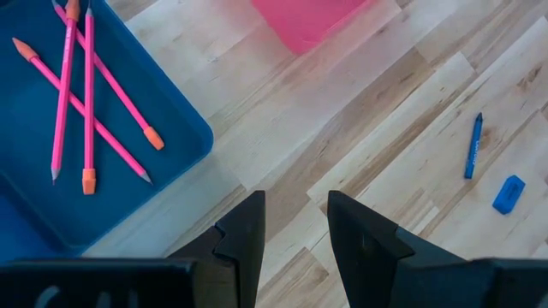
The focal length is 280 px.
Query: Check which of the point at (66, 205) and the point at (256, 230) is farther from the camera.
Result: the point at (66, 205)
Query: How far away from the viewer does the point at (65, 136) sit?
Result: approximately 0.274 meters
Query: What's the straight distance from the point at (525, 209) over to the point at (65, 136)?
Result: approximately 0.557 meters
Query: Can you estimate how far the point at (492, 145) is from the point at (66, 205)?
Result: approximately 0.506 meters
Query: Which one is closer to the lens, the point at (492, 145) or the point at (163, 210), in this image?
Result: the point at (163, 210)
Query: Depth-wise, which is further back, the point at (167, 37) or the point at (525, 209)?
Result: the point at (525, 209)
